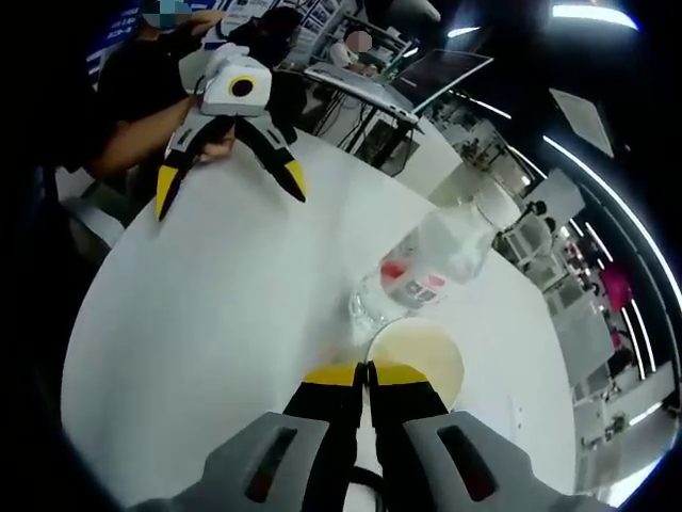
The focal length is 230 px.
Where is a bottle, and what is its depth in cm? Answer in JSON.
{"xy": [441, 255], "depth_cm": 14.4}
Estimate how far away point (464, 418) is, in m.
0.054
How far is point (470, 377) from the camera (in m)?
0.264
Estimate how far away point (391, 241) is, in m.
0.344
